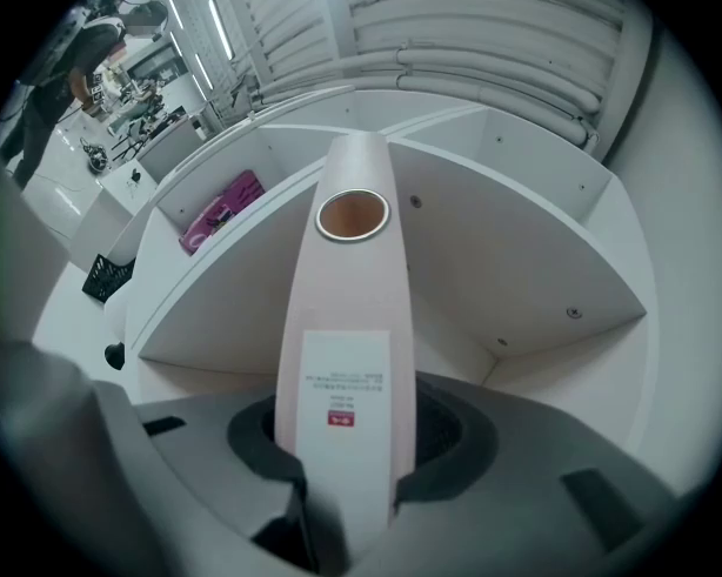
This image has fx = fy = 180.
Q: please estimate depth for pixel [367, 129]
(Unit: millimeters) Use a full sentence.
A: The camera is separated from pixel [367, 129] by 449 mm.
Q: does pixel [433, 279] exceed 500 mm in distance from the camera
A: no
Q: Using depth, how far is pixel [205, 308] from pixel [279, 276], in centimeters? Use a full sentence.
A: The estimated distance from pixel [279, 276] to pixel [205, 308] is 6.6 cm.
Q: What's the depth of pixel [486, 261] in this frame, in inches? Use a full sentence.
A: The range from the camera to pixel [486, 261] is 5.8 in.
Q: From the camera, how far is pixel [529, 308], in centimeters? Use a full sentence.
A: The range from the camera to pixel [529, 308] is 13.6 cm.
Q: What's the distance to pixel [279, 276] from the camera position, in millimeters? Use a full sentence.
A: From the viewpoint of this photo, pixel [279, 276] is 148 mm away.
